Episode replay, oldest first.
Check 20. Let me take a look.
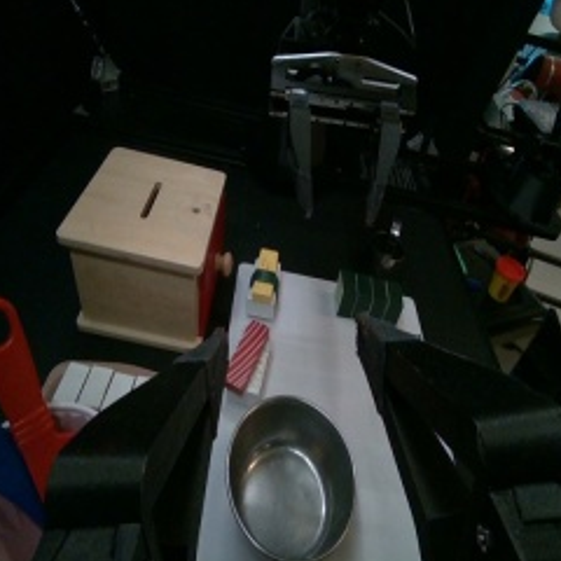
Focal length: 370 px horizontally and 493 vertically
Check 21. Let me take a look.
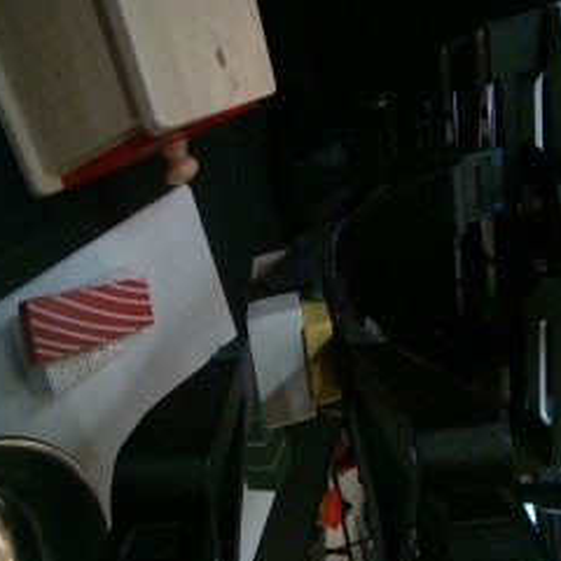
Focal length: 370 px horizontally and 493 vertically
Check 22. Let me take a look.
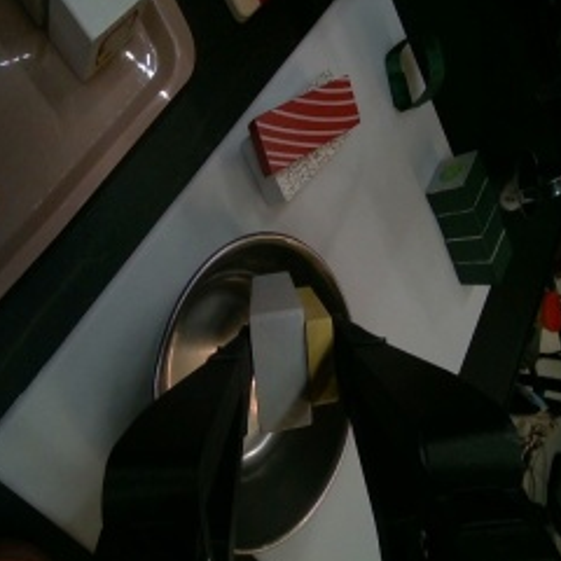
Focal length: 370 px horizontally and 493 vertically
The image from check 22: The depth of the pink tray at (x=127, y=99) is 19 cm.
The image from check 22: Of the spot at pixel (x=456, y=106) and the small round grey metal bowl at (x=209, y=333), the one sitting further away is the spot at pixel (x=456, y=106).
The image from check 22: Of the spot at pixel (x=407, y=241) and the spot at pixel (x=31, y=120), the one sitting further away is the spot at pixel (x=407, y=241).
